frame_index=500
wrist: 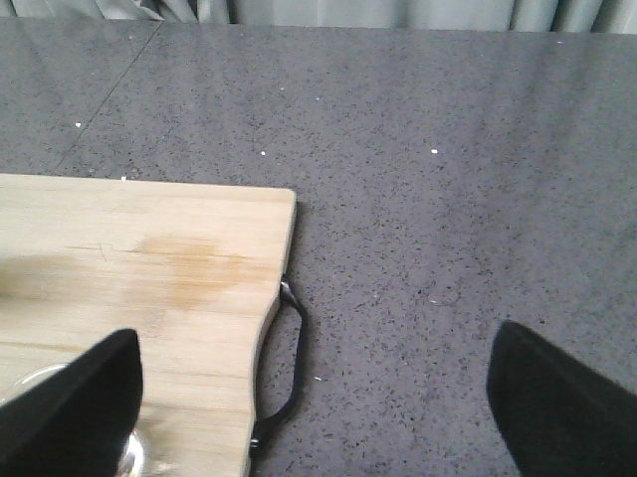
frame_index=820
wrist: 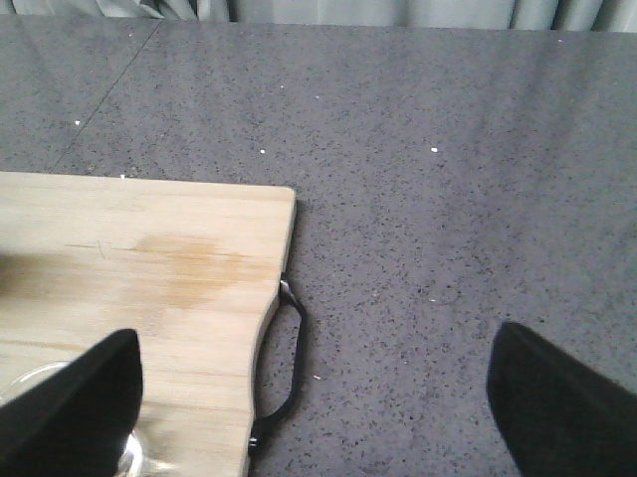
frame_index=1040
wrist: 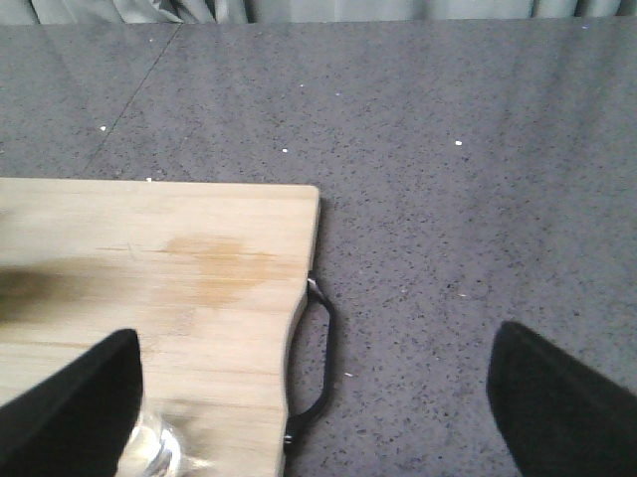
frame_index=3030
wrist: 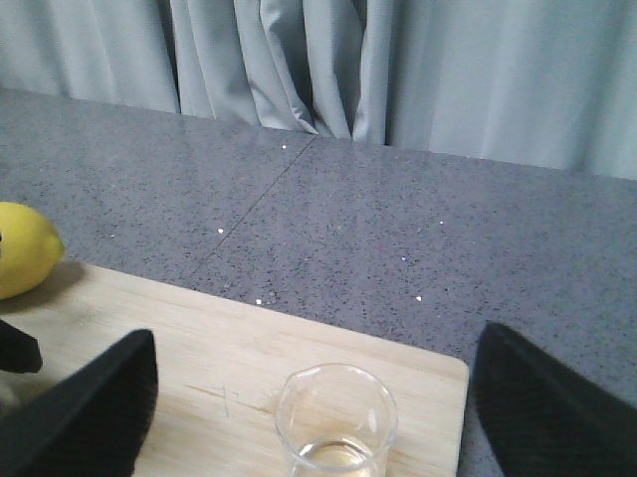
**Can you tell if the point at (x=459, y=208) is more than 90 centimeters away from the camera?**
no

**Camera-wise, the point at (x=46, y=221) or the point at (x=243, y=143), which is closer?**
the point at (x=46, y=221)

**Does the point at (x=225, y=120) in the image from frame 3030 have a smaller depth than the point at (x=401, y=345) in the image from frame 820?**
no

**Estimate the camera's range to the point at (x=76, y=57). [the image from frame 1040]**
approximately 58.6 centimeters

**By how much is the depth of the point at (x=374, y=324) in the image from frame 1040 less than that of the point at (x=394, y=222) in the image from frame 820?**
6.6 centimeters

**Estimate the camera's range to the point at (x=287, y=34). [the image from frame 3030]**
approximately 54.4 centimeters

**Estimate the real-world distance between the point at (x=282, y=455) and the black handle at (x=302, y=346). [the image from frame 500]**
approximately 6.1 centimeters

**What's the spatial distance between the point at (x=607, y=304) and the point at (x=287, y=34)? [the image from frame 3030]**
approximately 41.1 centimeters

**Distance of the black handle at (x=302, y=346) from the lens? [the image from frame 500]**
approximately 29.6 centimeters

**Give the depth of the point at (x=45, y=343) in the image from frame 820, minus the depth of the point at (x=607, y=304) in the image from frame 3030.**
-7.6 centimeters

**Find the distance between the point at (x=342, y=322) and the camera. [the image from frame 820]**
approximately 31.4 centimeters

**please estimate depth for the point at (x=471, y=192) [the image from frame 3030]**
approximately 49.8 centimeters

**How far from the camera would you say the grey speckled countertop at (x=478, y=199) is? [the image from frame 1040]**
approximately 38.2 centimeters

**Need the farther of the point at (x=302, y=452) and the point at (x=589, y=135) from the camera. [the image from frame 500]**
the point at (x=589, y=135)

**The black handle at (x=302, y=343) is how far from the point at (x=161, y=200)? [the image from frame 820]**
approximately 15.9 centimeters

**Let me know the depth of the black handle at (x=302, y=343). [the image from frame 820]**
approximately 29.7 centimeters

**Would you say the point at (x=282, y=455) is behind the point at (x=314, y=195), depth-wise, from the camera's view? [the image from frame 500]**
no

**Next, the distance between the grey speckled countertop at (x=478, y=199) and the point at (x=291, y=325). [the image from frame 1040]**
approximately 18.5 centimeters

